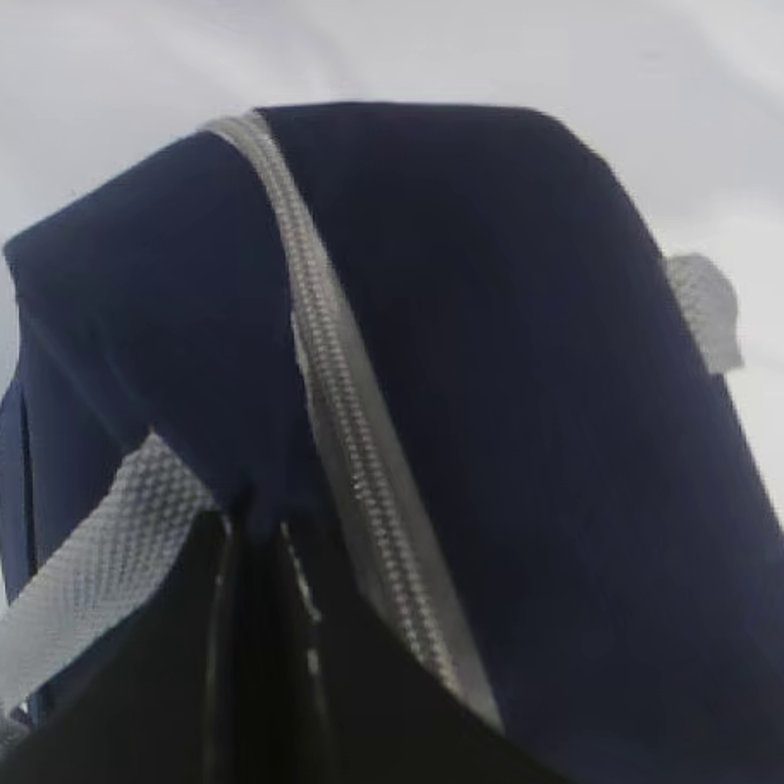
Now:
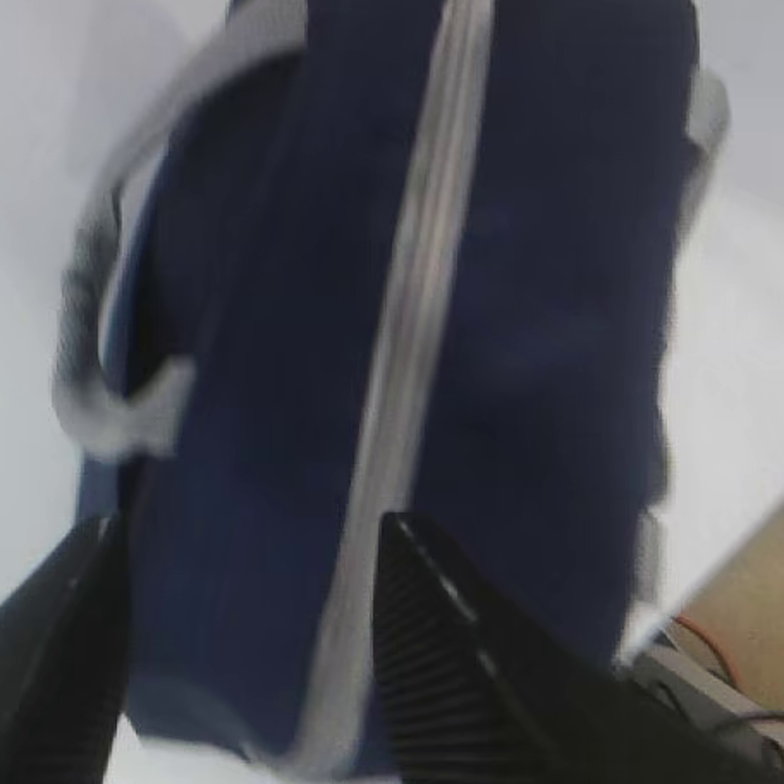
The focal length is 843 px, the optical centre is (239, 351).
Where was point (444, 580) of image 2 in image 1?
on the gripper
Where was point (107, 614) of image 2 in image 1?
on the gripper
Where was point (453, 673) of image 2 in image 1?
on the gripper
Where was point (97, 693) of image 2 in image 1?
on the gripper
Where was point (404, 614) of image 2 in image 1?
on the gripper
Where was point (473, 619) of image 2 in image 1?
on the gripper
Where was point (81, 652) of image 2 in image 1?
on the gripper
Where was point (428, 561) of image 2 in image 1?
on the gripper
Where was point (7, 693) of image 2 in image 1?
on the gripper
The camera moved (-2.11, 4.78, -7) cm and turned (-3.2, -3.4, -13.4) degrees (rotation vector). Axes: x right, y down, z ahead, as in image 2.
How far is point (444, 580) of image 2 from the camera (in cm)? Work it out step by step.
Match in image 1: it moves with the camera, so can't triangulate
Depth by eye ≈ 9.5 cm
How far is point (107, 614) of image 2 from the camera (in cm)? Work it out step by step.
Match in image 1: it moves with the camera, so can't triangulate
Depth by eye ≈ 10.2 cm
